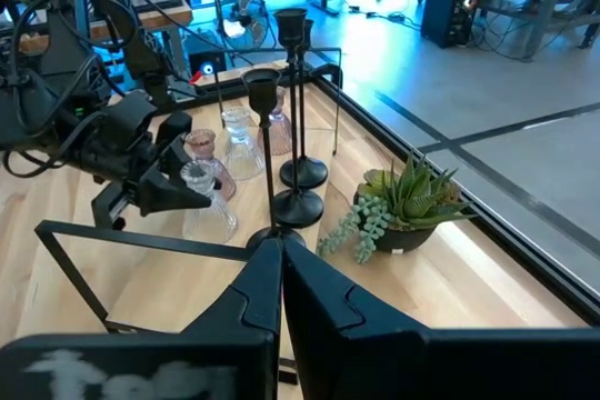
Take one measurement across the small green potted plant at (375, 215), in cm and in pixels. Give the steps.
Actual span: about 15.2 cm
Edge pixels: (331, 231), (457, 186)
Span in the image = sqrt((457 - 331)^2 + (231 - 186)^2) = 134 px
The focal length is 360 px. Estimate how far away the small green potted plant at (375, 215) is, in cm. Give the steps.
Depth = focal length * actual span / span in the image = 360 * 15.2 / 134 = 40.8 cm
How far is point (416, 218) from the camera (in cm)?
39.2
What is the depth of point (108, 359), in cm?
3.3
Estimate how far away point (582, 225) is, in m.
1.522
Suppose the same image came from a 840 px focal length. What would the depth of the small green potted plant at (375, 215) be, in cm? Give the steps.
Depth = focal length * actual span / span in the image = 840 * 15.2 / 134 = 95.3 cm
